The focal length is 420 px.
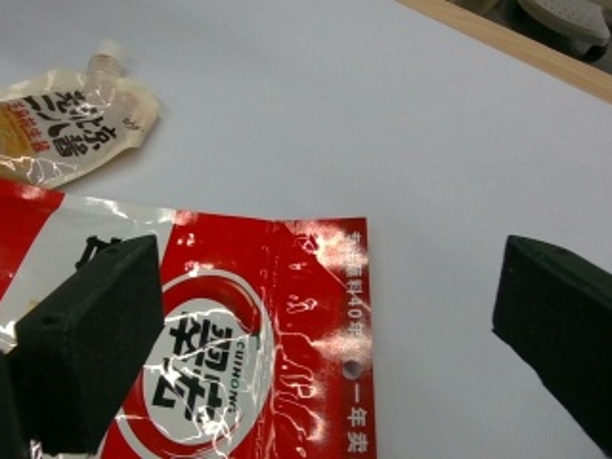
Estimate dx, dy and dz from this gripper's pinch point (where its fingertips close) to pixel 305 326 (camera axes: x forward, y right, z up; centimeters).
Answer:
(7.4, -0.6, -3.7)

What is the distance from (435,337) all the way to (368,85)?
0.19 metres

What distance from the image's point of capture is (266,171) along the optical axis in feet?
0.81

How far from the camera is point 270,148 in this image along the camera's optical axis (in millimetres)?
257

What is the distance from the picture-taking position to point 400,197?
0.804ft

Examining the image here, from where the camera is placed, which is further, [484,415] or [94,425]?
[484,415]

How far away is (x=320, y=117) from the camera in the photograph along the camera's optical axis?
0.28 m

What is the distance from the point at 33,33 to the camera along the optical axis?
300 millimetres

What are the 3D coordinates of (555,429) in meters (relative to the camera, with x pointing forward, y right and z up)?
(0.178, 0.106, -0.085)

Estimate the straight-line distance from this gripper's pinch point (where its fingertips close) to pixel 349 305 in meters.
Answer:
0.09

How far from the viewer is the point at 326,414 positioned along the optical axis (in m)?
0.16

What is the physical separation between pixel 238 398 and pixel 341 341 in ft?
0.16

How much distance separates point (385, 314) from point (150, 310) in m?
0.13

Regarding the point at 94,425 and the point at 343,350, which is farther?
the point at 343,350

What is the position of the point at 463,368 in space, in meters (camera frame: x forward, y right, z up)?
(0.189, 0.071, -0.063)

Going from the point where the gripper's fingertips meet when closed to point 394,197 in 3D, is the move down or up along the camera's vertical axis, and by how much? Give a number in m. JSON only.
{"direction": "up", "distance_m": 0.025}

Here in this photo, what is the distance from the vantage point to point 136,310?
0.272 feet

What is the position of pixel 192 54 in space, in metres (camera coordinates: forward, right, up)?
(0.306, -0.085, 0.130)

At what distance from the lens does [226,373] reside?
172mm

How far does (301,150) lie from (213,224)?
0.08 meters

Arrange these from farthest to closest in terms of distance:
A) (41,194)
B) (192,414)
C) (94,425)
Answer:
(41,194) → (192,414) → (94,425)

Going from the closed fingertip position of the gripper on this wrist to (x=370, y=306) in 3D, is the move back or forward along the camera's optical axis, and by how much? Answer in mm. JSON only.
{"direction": "forward", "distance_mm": 78}

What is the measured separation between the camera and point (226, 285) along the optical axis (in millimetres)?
196

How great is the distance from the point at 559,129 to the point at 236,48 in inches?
9.64

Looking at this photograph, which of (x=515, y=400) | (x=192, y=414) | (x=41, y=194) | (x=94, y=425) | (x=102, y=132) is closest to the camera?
(x=94, y=425)

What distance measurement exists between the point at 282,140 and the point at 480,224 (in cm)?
12.9

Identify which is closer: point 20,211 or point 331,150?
point 20,211
